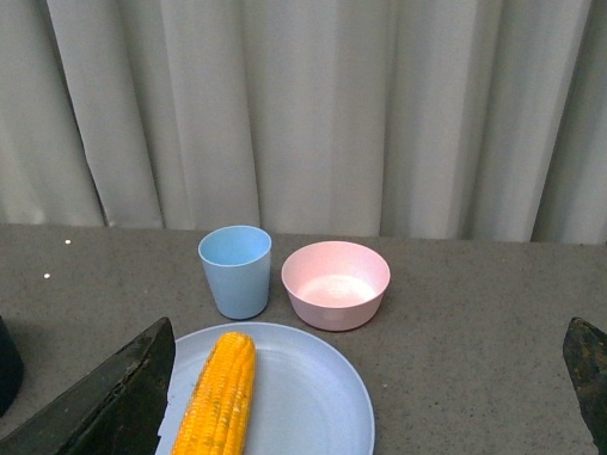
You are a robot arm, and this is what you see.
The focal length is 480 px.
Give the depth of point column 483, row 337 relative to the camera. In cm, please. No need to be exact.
roughly 50 cm
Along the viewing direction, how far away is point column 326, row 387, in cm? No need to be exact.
roughly 43 cm
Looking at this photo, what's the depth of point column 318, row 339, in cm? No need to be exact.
roughly 46 cm
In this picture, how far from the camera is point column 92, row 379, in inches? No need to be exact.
roughly 3 in
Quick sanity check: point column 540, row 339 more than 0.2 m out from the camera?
yes
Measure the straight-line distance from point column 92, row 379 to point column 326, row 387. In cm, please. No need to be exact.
roughly 38 cm
